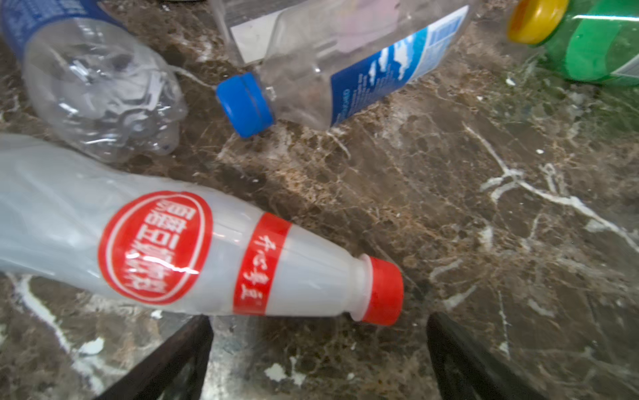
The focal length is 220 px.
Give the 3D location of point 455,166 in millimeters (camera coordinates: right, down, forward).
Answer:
(95, -21, 156)

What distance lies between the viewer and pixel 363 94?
13.1 centimetres

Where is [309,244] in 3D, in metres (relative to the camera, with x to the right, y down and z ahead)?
(-0.004, 0.020, 0.101)

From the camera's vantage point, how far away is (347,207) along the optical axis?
5.74 inches

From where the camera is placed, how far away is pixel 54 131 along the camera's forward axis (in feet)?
0.347

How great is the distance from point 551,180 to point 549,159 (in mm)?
15

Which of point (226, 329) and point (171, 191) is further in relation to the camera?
point (226, 329)

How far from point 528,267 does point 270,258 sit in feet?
0.520

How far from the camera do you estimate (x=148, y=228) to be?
82 mm

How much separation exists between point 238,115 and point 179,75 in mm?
91

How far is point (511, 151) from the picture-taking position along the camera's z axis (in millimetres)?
160

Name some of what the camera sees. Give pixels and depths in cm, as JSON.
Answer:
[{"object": "whitish red-labelled bottle", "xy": [173, 249], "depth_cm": 8.2}]

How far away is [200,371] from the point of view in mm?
91

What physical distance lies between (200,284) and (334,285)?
5.4cm

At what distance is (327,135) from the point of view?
15.9 cm

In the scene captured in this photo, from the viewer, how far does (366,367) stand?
0.402ft

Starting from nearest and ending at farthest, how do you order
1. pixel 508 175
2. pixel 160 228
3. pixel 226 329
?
pixel 160 228, pixel 226 329, pixel 508 175

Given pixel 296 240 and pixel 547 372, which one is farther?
pixel 547 372
